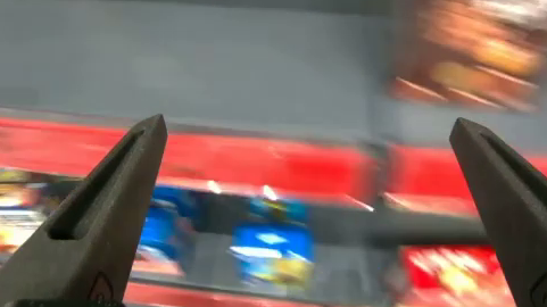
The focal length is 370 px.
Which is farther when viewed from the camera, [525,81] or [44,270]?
[525,81]

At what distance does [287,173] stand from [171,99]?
0.103m

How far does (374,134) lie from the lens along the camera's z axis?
26.7 centimetres

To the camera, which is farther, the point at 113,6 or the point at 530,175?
the point at 113,6

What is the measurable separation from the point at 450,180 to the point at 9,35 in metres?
0.372

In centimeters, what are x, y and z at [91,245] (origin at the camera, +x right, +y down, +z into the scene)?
(-3.7, 1.9, 7.7)

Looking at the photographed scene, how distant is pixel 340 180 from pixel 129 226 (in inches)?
7.36

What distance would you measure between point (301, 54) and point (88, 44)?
0.180 metres

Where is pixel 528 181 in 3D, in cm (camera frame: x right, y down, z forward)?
(6.6, 0.7, 9.3)

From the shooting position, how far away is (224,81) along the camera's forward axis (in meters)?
0.291

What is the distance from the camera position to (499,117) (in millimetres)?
250

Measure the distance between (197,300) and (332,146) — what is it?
1.418ft

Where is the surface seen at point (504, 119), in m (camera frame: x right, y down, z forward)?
(0.160, -0.023, 0.248)

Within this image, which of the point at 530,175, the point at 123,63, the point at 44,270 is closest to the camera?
the point at 44,270

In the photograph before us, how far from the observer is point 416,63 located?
256 millimetres

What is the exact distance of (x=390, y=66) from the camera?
0.307 meters

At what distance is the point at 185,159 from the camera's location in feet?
0.907

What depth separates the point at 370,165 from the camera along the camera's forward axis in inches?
10.07

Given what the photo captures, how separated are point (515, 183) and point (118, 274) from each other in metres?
0.100

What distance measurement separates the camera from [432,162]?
0.250 m

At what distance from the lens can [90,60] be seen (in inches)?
11.75

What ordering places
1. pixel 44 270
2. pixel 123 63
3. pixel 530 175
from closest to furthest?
1. pixel 44 270
2. pixel 530 175
3. pixel 123 63

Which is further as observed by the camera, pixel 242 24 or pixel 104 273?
pixel 242 24
